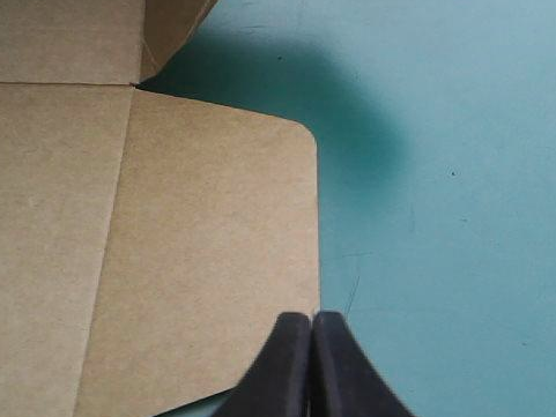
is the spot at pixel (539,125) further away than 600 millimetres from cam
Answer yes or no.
no

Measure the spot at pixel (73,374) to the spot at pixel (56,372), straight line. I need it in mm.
7 millimetres

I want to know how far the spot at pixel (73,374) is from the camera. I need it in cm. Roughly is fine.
23 centimetres

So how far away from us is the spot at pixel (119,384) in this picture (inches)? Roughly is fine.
9 inches

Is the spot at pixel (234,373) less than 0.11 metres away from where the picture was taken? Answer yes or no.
no

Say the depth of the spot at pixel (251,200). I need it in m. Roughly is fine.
0.28 metres

